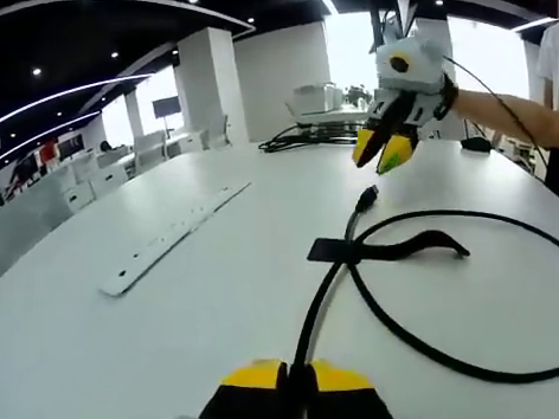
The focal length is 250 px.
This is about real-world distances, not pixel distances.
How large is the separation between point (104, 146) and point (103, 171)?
9.072 ft

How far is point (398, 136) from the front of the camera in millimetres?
239

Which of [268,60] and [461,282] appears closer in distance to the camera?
[461,282]

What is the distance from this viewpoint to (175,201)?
42.0 centimetres

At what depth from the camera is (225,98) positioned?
3.857 metres

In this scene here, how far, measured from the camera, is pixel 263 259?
0.217 metres

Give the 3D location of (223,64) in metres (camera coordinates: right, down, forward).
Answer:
(-0.968, -2.501, 3.676)

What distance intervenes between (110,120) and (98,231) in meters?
7.357

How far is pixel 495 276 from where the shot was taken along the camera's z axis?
13.8 cm

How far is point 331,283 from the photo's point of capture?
0.175 meters

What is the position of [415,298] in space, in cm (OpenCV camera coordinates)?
(9.2, 5.9, 14.4)

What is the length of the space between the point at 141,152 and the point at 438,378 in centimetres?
264.6

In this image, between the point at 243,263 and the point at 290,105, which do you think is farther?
the point at 290,105

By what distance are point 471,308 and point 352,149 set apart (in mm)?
481

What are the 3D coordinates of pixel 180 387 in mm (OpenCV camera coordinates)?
(-61, 102, 110)

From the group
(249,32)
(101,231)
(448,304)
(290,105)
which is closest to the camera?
(448,304)

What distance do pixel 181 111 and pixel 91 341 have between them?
5.165 metres

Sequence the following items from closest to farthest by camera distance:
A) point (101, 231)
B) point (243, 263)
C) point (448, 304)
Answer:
1. point (448, 304)
2. point (243, 263)
3. point (101, 231)

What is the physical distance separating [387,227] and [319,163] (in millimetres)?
267

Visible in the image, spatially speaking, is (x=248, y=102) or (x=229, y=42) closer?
(x=229, y=42)

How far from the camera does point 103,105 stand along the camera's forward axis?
543.2cm

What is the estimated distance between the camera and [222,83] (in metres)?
3.726

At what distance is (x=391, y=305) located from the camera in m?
0.144
